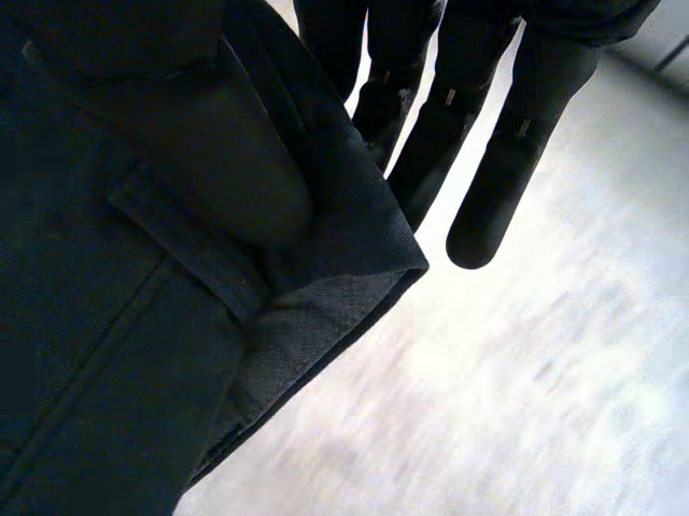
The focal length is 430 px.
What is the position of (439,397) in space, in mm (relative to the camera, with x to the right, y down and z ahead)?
(131, 189, 560)

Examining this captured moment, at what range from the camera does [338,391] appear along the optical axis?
54.1 cm

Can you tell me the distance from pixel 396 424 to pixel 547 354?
267 millimetres

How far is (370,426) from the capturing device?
52.4 cm

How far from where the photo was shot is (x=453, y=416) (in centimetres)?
55.1

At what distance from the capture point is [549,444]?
560 millimetres

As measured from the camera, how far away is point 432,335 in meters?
0.607

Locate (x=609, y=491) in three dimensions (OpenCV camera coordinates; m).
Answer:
(0.350, 0.309, 0.546)

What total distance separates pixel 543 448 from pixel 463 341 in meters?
0.169

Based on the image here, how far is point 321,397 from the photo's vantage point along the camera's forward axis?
20.99 inches

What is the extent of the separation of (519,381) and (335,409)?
0.270 m

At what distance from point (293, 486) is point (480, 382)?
0.926 ft

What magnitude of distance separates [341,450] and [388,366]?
0.125 m

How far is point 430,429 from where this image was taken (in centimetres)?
53.5

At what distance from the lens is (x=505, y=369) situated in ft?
1.973

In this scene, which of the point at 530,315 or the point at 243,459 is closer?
the point at 243,459

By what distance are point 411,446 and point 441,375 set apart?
0.105 m

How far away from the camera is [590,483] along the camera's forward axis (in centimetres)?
54.6

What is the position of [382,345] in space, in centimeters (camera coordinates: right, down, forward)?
(5.8, 12.6, 58.5)
